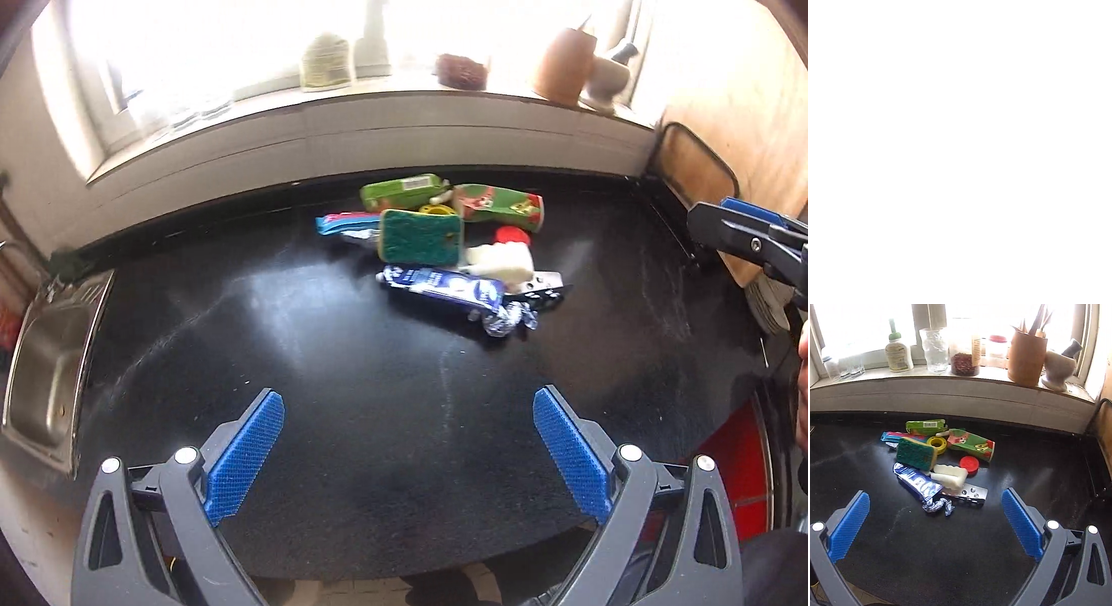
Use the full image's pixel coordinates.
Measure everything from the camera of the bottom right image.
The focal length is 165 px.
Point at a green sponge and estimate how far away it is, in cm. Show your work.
Pixel: (916, 453)
Endpoints: (896, 447), (935, 461)
Span in the image = sqrt((935 - 896)^2 + (461 - 447)^2) = 41 px
Real span: about 10.5 cm
Depth = focal length * real span / span in the image = 165 * 10.5 / 41 = 42.3 cm
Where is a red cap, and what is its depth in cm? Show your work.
Pixel: (969, 463)
Endpoints: (962, 456), (977, 472)
Span in the image = sqrt((977 - 962)^2 + (472 - 456)^2) = 22 px
Real span: about 5.5 cm
Depth = focal length * real span / span in the image = 165 * 5.5 / 22 = 41.2 cm
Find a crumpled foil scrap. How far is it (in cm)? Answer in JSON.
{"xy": [937, 506], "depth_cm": 32.6}
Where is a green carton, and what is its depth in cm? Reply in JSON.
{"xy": [925, 426], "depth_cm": 46.4}
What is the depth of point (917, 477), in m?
0.376
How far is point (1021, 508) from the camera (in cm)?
8.4
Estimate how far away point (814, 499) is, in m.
0.376
